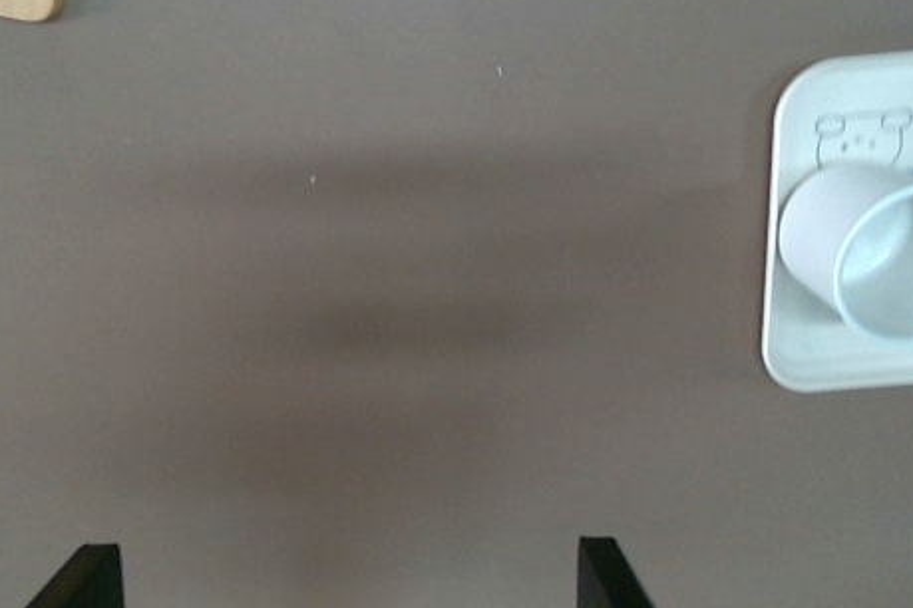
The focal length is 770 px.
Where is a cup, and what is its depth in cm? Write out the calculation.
Position in the image: (908, 253)
Edges: (876, 335), (908, 174)
Apparent size = √((908 - 876)² + (335 - 174)²) = 164 px
Physical size ≈ 9.4 cm
Depth = focal length · physical size / apparent size = 770 · 9.4 / 164 = 44.1 cm
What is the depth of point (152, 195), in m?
0.489
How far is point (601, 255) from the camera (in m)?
0.501
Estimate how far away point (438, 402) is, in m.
0.537
